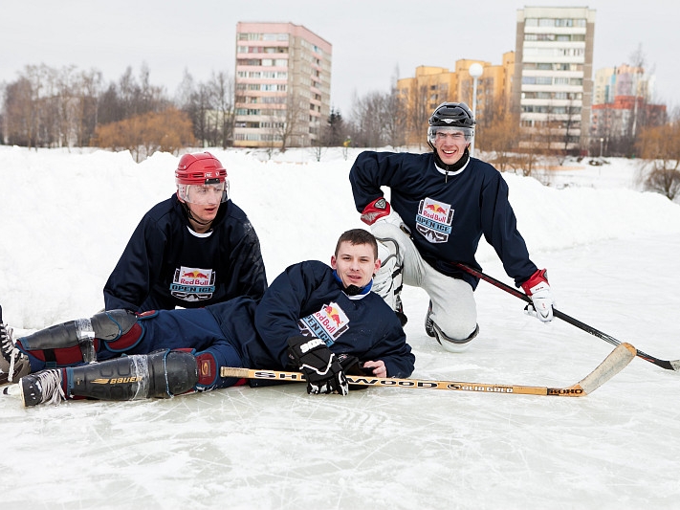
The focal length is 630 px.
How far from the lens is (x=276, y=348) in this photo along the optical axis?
7.62 feet

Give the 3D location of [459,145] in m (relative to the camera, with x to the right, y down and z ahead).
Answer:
(0.61, -0.55, 3.21)

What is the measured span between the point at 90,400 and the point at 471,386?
135 centimetres

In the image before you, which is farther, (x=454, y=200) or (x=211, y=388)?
(x=454, y=200)

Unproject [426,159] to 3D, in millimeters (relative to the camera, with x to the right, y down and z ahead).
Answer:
(462, -514, 3391)

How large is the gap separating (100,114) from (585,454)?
42587 millimetres

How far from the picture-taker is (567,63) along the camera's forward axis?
49.8 metres

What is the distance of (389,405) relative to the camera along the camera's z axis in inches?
88.3

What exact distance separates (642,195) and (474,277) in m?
10.4

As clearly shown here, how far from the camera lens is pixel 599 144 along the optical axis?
1798 inches

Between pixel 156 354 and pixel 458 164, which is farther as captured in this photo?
pixel 458 164

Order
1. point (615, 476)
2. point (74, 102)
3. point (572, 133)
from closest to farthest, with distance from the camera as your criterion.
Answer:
point (615, 476)
point (74, 102)
point (572, 133)

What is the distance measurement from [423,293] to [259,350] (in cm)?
268

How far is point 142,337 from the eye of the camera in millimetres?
2341

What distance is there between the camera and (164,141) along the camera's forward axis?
2886cm

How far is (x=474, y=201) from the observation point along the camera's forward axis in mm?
3208

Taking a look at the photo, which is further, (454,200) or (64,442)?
(454,200)

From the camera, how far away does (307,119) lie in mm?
53979

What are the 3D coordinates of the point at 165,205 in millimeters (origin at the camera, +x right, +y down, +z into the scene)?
(-746, -213, 2710)

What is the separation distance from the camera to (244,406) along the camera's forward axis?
219cm

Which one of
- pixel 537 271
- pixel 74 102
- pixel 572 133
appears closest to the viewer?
pixel 537 271

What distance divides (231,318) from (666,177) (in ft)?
92.5

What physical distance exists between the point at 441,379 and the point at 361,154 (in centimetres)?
140
